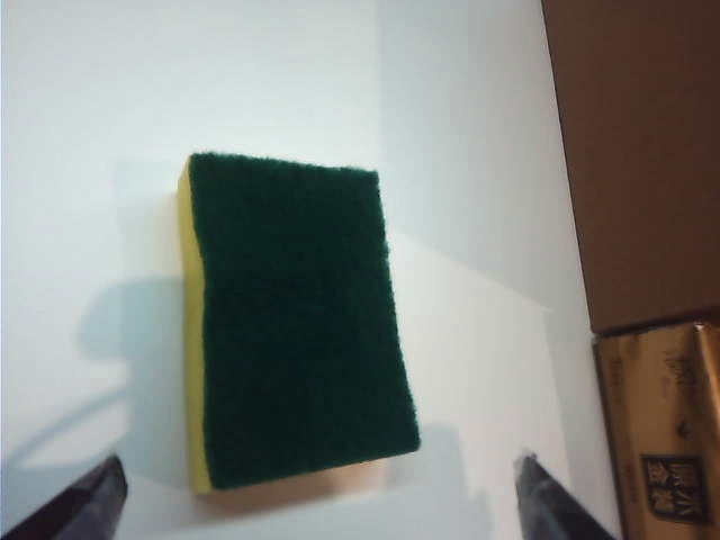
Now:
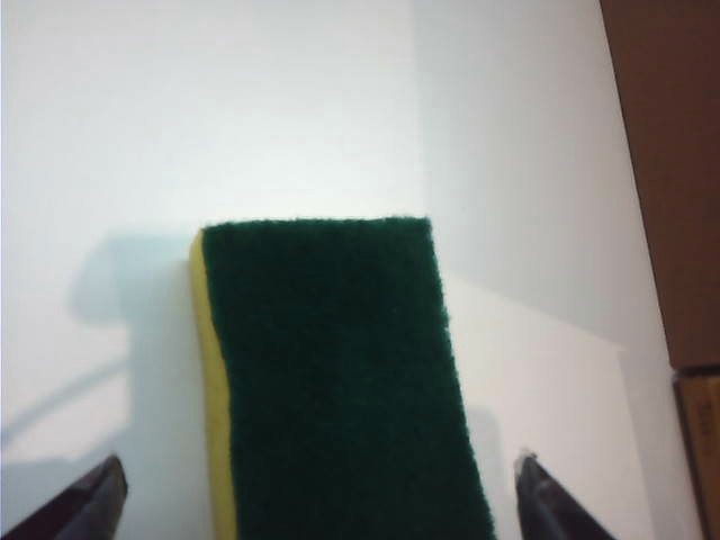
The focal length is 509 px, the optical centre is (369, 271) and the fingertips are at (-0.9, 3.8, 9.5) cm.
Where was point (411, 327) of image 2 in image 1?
[356, 254]
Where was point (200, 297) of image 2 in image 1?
[185, 212]
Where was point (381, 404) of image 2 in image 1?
[329, 310]
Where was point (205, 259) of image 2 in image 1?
[191, 178]
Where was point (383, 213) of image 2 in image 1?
[338, 164]
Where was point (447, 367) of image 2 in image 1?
[385, 288]
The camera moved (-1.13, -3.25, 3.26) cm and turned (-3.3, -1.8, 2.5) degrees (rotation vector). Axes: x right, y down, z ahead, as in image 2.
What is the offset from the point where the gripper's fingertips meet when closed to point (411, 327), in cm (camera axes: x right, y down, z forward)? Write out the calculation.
Same point in image 1: (356, 254)
Lens distortion: small
With the camera's turn undone = (356, 254) rotated by (3.3, 1.8, -2.5) degrees = (371, 225)
Shift in y = 225 - 327 = -102 px
Pixels from centre = 225 - 271 = -46 px
Depth = (focal length * move down - pixels from centre * move ahead) / shift = (509 * (-3.25) - (-46) * 3.26) / (-102) = (-1654.25 - (-149.96)) / (-102) = -1504.29 / (-102) = 14.7 cm
Right of the camera = (x - centre x) * depth / focal length = (411 - 369) * 14.7 / 509 = 1.2 cm
Down from the camera = (y - centre y) * depth / focal length = (327 - 271) * 14.7 / 509 = 1.6 cm
Offset = (right, down, depth) - fingertips = (1.2, 1.6, 14.7) - (-0.9, 3.8, 9.5) = (2.1, -2.2, 5.2) cm
Between the fingers? no
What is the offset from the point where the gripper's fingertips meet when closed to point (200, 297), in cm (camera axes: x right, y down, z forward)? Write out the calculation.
Same point in image 1: (185, 212)
Lens distortion: small
With the camera's turn undone = (185, 212) rotated by (3.3, 1.8, -2.5) degrees = (198, 191)
Shift in y = 191 - 297 = -106 px
Pixels from centre = 191 - 271 = -80 px
Depth = (focal length * move down - pixels from centre * move ahead) / shift = (509 * (-3.25) - (-80) * 3.26) / (-106) = (-1654.25 - (-260.8)) / (-106) = -1393.45 / (-106) = 13.1 cm
Right of the camera = (x - centre x) * depth / focal length = (200 - 369) * 13.1 / 509 = -4.3 cm
Down from the camera = (y - centre y) * depth / focal length = (297 - 271) * 13.1 / 509 = 0.7 cm
Offset = (right, down, depth) - fingertips = (-4.3, 0.7, 13.1) - (-0.9, 3.8, 9.5) = (-3.4, -3.1, 3.6) cm
Between the fingers? no
